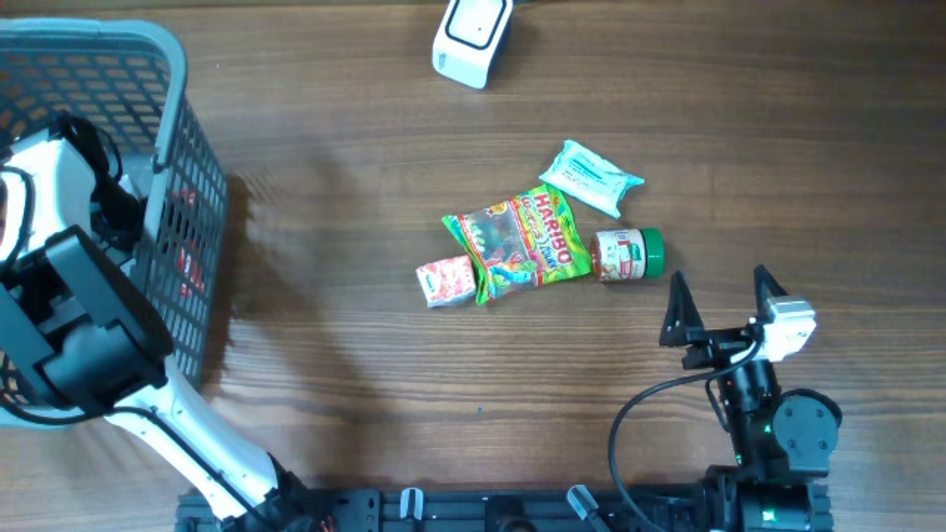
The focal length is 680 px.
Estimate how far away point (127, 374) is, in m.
0.533
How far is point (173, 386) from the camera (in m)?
0.563
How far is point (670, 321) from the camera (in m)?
0.728
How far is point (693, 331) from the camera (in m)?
0.672
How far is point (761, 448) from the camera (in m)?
0.625
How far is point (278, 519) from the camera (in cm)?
68.5
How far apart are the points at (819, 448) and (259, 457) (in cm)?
52.8
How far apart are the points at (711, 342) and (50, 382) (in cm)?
57.9
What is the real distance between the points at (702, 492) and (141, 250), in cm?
69.0
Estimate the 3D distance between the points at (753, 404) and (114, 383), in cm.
57.5
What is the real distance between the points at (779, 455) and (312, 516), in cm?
47.4
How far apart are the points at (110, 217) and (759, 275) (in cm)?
71.6
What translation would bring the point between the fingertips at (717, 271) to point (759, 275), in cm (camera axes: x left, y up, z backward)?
-4.8, -0.5, -0.5
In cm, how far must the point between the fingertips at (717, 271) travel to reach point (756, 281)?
5.0
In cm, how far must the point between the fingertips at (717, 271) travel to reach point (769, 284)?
5.5
